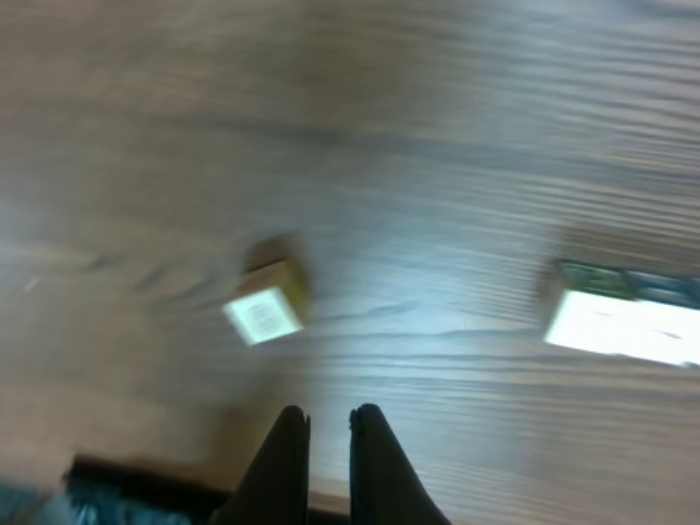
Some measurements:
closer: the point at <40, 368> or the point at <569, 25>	the point at <569, 25>
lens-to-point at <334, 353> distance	11 inches
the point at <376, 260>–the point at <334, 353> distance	3 inches
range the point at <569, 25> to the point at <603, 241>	4 inches
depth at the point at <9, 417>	14 inches
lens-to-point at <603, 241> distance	9 inches
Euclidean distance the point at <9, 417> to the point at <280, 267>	12 inches
